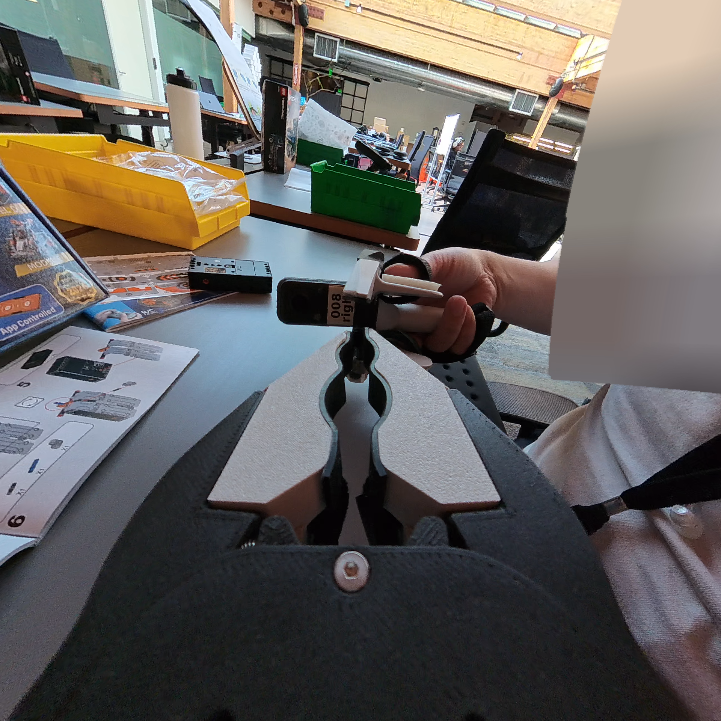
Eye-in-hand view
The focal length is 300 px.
Question: depth from camera for the point at [223, 220]
Answer: 544 millimetres.

Question: What's the distance to the point at [403, 263] from the camera position?
Answer: 228 millimetres.

Question: What is the direct line distance between the point at [403, 263] and the point at [223, 220]?
Answer: 457 millimetres.

Question: How do the point at [107, 334] and the point at [540, 337] compare, which is closer to the camera?
Answer: The point at [107, 334].

Question: Need depth of the point at [84, 60] from the camera.
Answer: 4025 millimetres.

Question: I'd like the distance from the camera to the point at [680, 404].
Answer: 203 millimetres.

